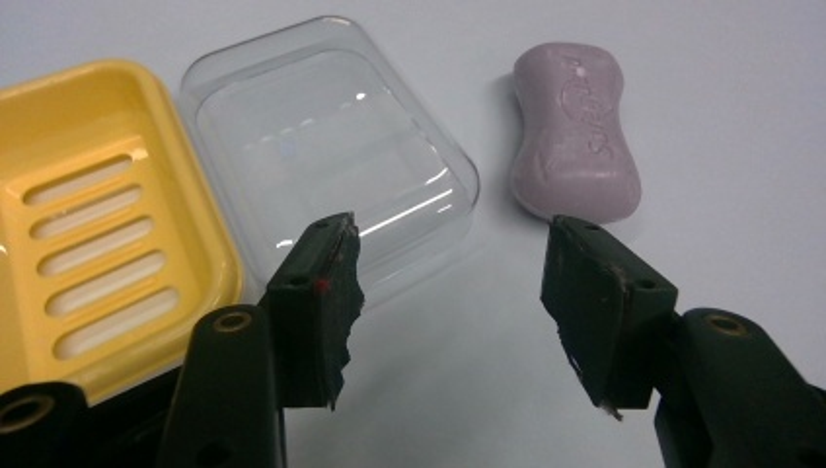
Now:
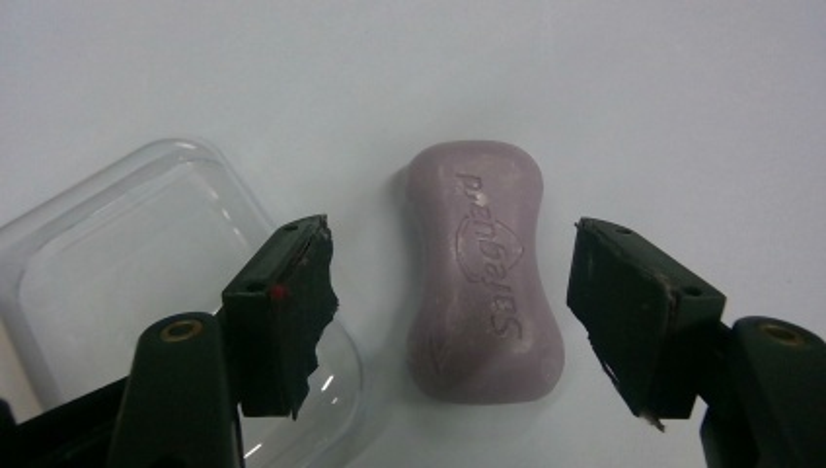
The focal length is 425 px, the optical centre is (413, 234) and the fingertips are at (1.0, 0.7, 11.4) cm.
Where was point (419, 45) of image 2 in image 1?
out of view
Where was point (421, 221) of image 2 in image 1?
[529, 89]
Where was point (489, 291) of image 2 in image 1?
[587, 127]
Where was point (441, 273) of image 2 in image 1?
[547, 115]
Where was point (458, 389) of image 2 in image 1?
[559, 193]
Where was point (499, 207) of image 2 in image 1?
[594, 79]
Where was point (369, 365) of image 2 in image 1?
[484, 187]
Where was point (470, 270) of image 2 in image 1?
[572, 113]
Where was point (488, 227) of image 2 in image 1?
[585, 89]
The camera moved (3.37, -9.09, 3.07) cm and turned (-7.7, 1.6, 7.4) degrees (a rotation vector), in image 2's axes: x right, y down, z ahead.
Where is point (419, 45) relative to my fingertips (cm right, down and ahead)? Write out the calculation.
Match in image 1: out of view, so can't triangulate
Estimated depth ≈ 20.5 cm
Right of the camera = (x − centre x) × depth ÷ focal length = (419 − 413) × 20.5 ÷ 425 = 0.3 cm
Down from the camera = (y − centre y) × depth ÷ focal length = (45 − 234) × 20.5 ÷ 425 = -9.1 cm
From the fingertips = (right, down, depth) − fingertips = (0.3, -9.1, 20.5) − (1.0, 0.7, 11.4) = (-0.7, -9.8, 9.1) cm
Between the fingers? no
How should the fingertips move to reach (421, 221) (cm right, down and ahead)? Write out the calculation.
Match in image 1: (529, 89)
Lens distortion: small
Without the rotation = (529, 89) rotated by (7.7, -1.6, -7.4) degrees = (498, 9)
Parallax in y = 9 − 221 = -212 px
Pixels from centre = 9 − 234 = -225 px
Depth = (focal length × move down − pixels from centre × move ahead) ÷ parallax = (425 × (-9.09) − (-225) × 3.07) ÷ (-212) = (-3863.25 − (-690.75)) ÷ (-212) = -3172.5 ÷ (-212) = 15.0 cm
Right of the camera = (x − centre x) × depth ÷ focal length = (421 − 413) × 15.0 ÷ 425 = 0.3 cm
Down from the camera = (y − centre y) × depth ÷ focal length = (221 − 234) × 15.0 ÷ 425 = -0.5 cm
From the fingertips = (right, down, depth) − fingertips = (0.3, -0.5, 15.0) − (1.0, 0.7, 11.4) = (-0.7, -1.2, 3.6) cm
Between the fingers? no
